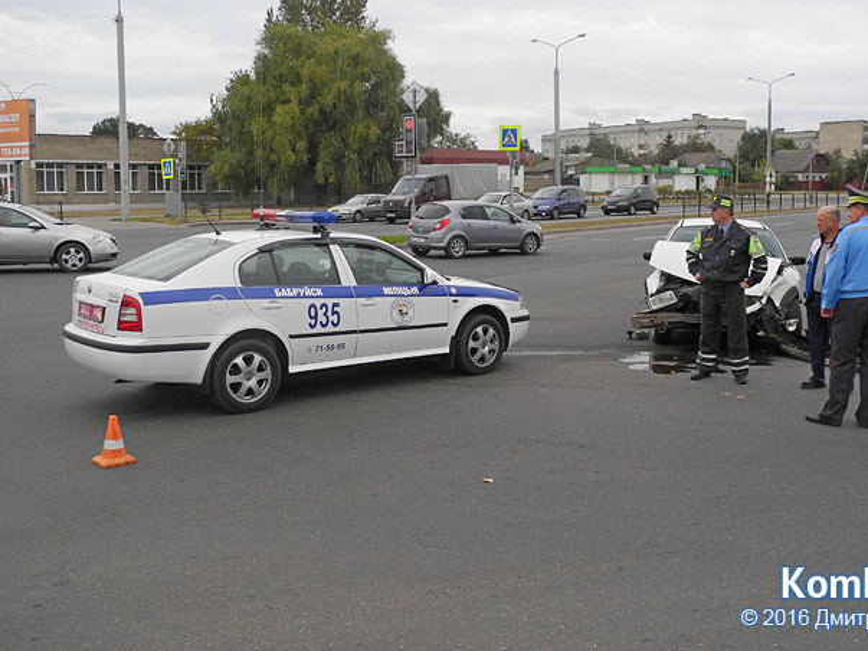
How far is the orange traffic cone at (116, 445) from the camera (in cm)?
591.0
